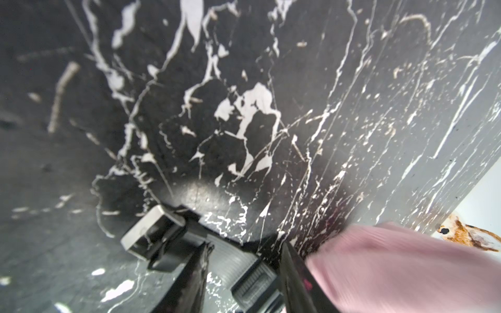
The distance from the gripper fingertips to the black strap @ (244, 284) is what?
Answer:
0.038 metres
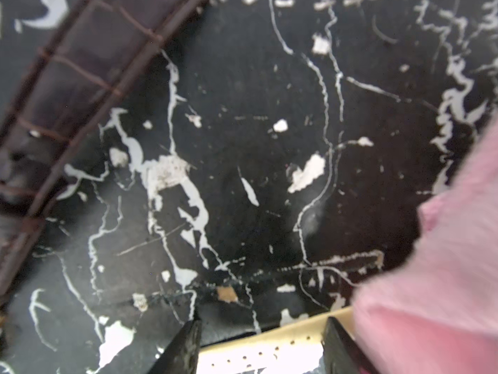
The distance from the gripper fingertips to the cream-strap watch @ (260, 352) is what?
Answer:
0.008 metres
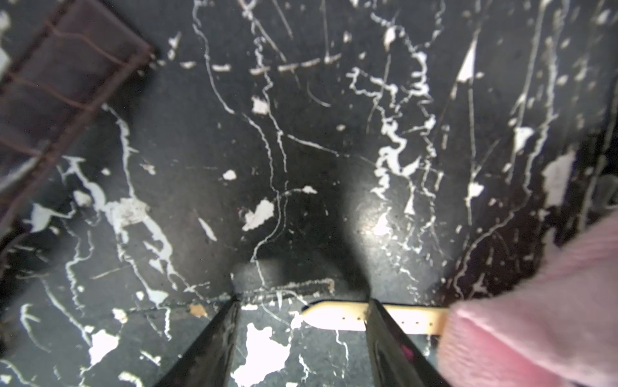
The distance from the gripper fingertips to the cream strap @ (337, 320) is what?
Answer:
0.020 metres
